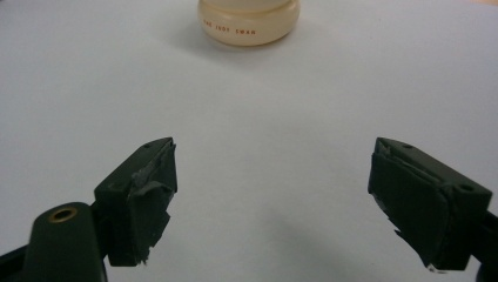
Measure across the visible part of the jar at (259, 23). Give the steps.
True size ≈ 8.8 cm
Endpoints: (202, 23), (295, 23)
Size in pixels = 295 − 202 = 93 px
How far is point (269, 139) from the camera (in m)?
0.18
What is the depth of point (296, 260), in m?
0.14
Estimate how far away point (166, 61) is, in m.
0.24
